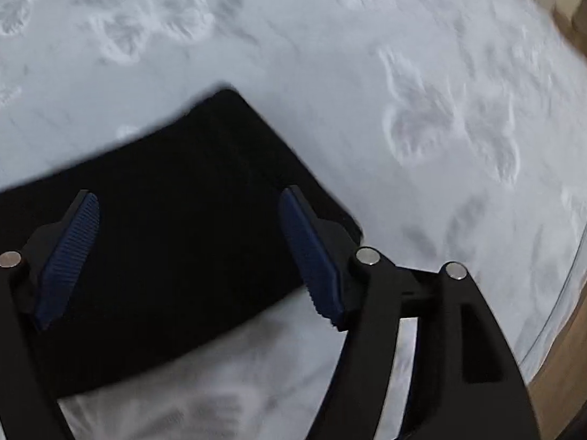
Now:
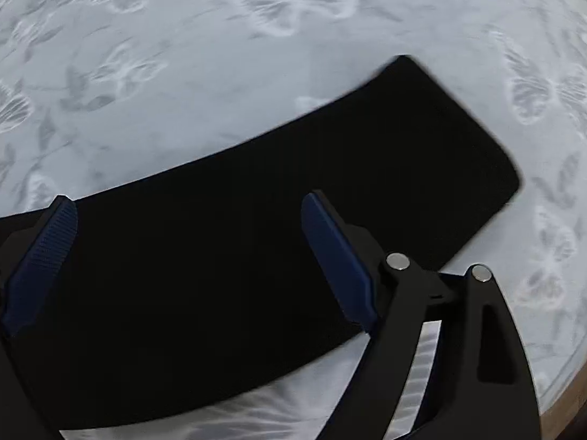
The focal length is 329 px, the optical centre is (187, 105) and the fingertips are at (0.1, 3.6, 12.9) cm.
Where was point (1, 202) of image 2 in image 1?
out of view
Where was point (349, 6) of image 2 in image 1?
[205, 28]
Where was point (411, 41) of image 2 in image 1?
[265, 66]
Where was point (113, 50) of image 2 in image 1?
out of view
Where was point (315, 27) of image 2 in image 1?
[160, 52]
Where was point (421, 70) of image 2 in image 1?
[245, 102]
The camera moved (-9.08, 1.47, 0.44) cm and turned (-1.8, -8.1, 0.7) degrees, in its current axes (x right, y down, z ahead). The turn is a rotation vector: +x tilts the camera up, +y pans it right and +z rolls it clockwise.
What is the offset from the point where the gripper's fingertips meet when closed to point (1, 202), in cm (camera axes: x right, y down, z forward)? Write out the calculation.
In image 1: out of view, so can't triangulate
Estimated depth ≈ 24.8 cm
Right of the camera ≈ -16.4 cm
Down from the camera ≈ 8.6 cm
From the fingertips = (right, down, depth) - fingertips = (-16.4, 8.6, 24.8) - (0.1, 3.6, 12.9) = (-16.5, 5.0, 11.9) cm
If I closed now, would that point be between the fingertips? no
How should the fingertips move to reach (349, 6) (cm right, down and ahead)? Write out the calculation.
In image 1: (205, 28)
Lens distortion: too large to triangulate
Estimated depth ≈ 25.6 cm
Right of the camera ≈ 14.3 cm
Down from the camera ≈ -8.8 cm
From the fingertips = (right, down, depth) - fingertips = (14.3, -8.8, 25.6) - (0.1, 3.6, 12.9) = (14.2, -12.4, 12.7) cm
If I closed now, would that point be between the fingertips? no
